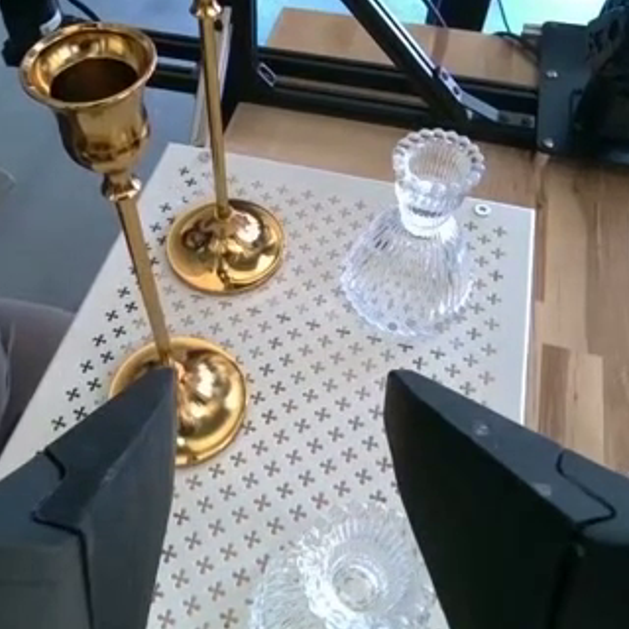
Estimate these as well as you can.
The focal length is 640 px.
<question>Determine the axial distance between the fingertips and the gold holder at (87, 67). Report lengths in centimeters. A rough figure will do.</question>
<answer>Around 8 centimeters to go.</answer>
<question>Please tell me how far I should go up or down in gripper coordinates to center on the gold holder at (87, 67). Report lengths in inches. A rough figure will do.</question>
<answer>The gripper should go 2 inches up.</answer>
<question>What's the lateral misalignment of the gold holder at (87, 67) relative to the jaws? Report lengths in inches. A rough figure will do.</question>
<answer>Best guess: 2 inches to the left.</answer>
